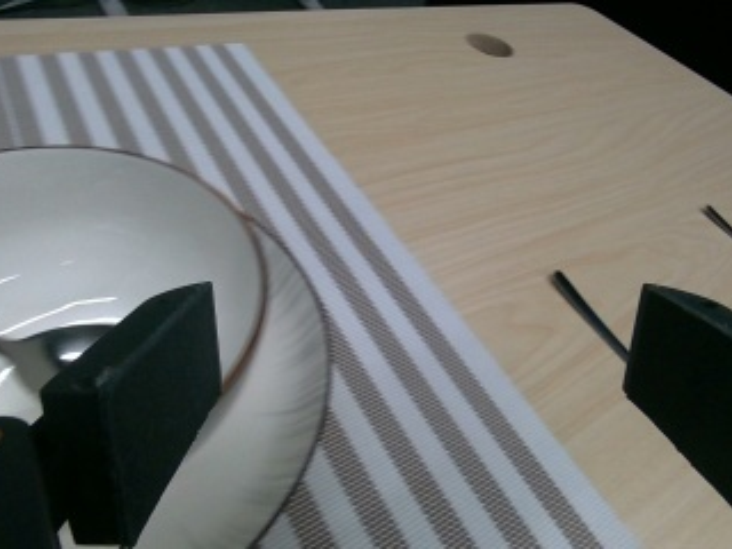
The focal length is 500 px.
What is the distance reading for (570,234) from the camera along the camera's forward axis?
31.7cm

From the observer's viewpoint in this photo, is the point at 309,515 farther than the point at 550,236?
No

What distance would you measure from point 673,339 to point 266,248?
0.17 meters

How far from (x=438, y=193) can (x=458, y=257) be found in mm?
54

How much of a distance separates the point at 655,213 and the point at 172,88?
1.144 feet

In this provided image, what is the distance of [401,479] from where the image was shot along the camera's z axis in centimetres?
19.5

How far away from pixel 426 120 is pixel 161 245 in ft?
0.83

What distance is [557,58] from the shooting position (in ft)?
1.65

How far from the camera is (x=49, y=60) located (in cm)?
32.8

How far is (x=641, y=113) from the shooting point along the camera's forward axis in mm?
458

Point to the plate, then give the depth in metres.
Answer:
[287, 390], 0.187 metres

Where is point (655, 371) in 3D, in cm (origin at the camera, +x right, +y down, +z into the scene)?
(5.2, 1.8, 8.8)

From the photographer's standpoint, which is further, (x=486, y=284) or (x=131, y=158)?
(x=486, y=284)

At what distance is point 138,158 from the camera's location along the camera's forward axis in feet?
0.56

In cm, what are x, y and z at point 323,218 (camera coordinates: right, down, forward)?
(-2.4, -3.2, 28.1)

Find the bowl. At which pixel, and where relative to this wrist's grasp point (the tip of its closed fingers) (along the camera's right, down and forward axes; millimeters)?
(42, 243), offset (-121, -18, 55)

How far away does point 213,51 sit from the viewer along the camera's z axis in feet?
1.23

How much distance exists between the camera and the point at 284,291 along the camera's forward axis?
0.21 metres

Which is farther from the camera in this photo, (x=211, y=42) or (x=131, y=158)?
(x=211, y=42)
